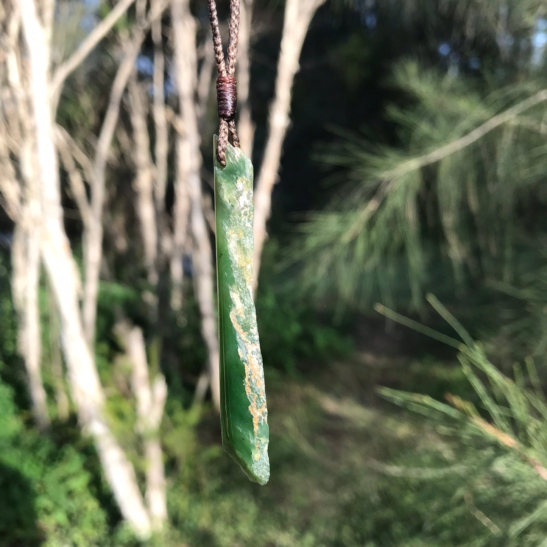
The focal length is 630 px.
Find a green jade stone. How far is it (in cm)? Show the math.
Pixel: (238, 320)
Endpoints: (230, 145), (252, 479)
Size in the image = √((252 − 230)² + (479 − 145)²) = 335 px
Real size ≈ 7.4 cm
Depth = focal length × real size ÷ size in the image = 630 × 7.4 ÷ 335 = 13.9 cm
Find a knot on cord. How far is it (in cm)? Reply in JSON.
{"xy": [226, 97], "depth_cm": 13.8}
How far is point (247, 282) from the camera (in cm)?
14.1
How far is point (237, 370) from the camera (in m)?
0.139
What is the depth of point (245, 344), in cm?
13.9
